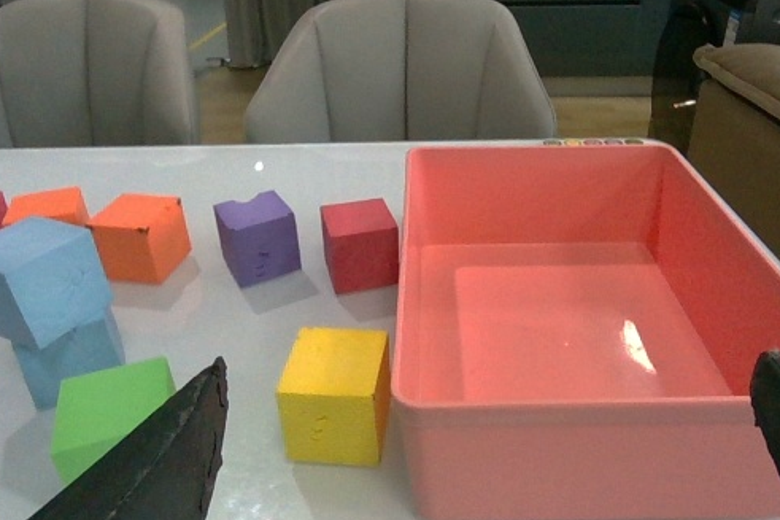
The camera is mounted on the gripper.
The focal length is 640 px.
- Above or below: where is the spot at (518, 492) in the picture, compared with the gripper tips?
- below
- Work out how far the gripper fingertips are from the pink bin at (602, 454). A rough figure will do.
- around 10 inches
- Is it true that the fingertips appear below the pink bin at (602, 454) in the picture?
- no
